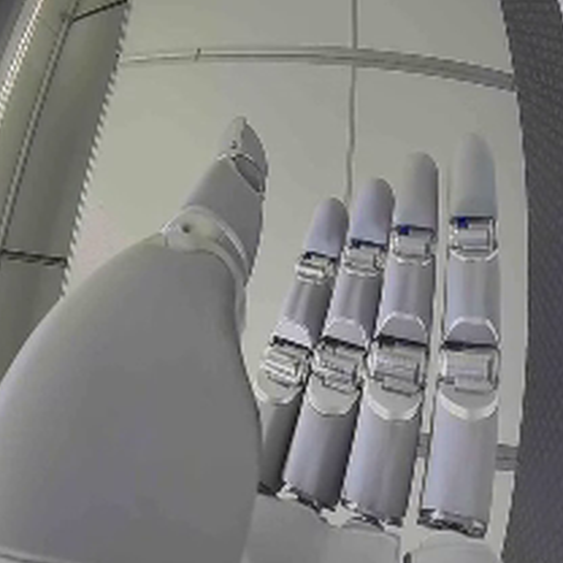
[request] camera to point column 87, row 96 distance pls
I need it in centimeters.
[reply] 148.7 cm
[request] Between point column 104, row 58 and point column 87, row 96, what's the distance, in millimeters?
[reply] 175 mm
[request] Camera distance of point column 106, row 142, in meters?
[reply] 1.108 m
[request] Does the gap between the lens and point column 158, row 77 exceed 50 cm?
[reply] yes
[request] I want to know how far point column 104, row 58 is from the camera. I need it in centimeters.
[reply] 150.5 cm
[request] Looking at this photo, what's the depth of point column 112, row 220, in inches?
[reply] 41.7 in
